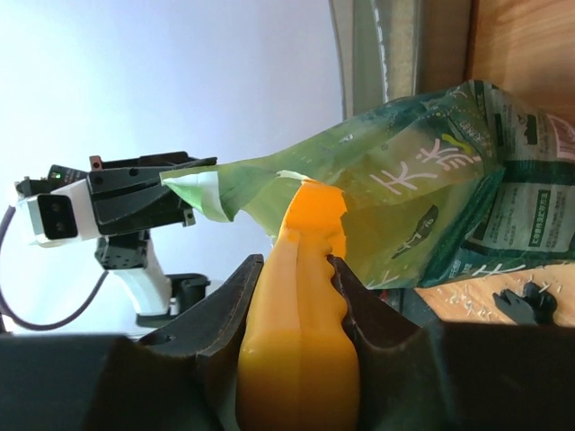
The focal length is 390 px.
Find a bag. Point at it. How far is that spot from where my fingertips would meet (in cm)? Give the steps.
Where the fingertips would meet: at (279, 260), depth ~ 14.9 cm
Bag: at (487, 193), depth ~ 24.3 cm
Ahead = object depth - fingertip depth = 24.3 - 14.9 = 9.4 cm
Right of the fingertips ~ 12.8 cm
Down from the fingertips ~ -3.1 cm
Straight-line distance = sqrt(ahead**2 + right**2 + down**2) = sqrt(9.4**2 + 12.8**2 + (-3.1)**2) = 16.2 cm
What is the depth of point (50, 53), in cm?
85.8
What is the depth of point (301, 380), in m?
0.071
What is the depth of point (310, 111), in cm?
94.7
